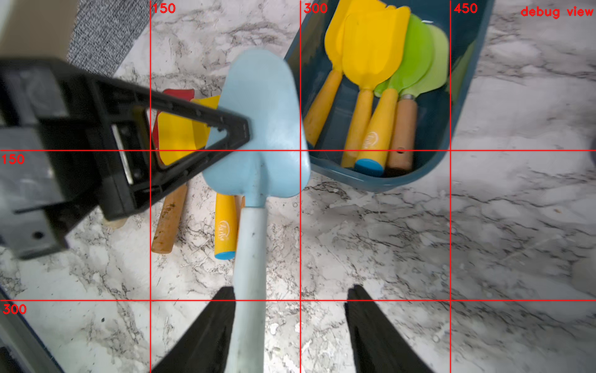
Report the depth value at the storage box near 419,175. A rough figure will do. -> 15 cm.
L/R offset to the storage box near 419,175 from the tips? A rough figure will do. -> 9 cm right.
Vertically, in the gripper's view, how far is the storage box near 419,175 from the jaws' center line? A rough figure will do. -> 2 cm up.
